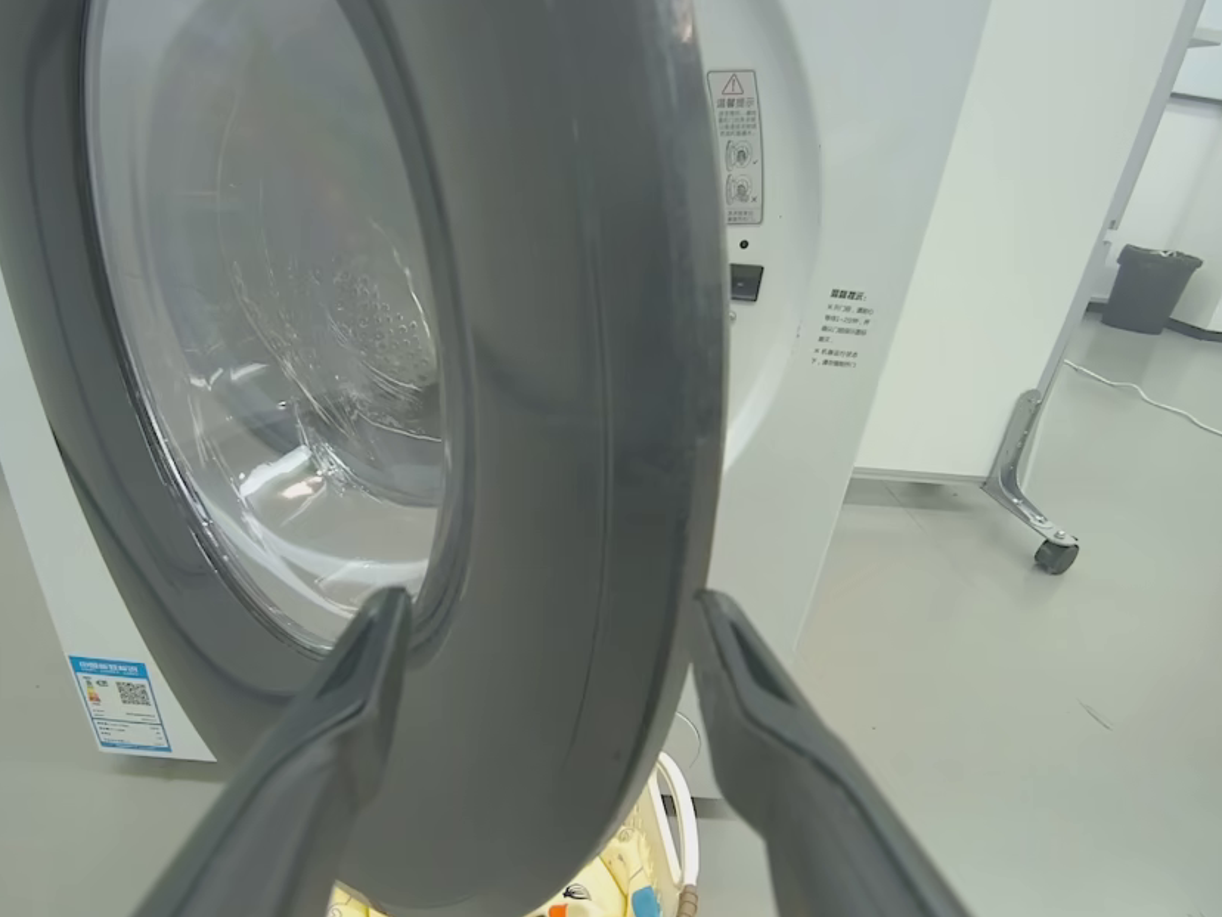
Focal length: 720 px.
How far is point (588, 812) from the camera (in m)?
0.166
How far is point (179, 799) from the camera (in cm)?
62.3
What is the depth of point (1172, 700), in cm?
84.7
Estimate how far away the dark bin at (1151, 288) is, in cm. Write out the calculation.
Actual span ≈ 27.9 cm
Endpoints: (1139, 333), (1163, 251)
Span in pixels = √((1163 - 1139)² + (333 - 251)²) = 85 px
Depth = focal length × actual span / span in pixels = 720 × 27.9 / 85 = 236.3 cm
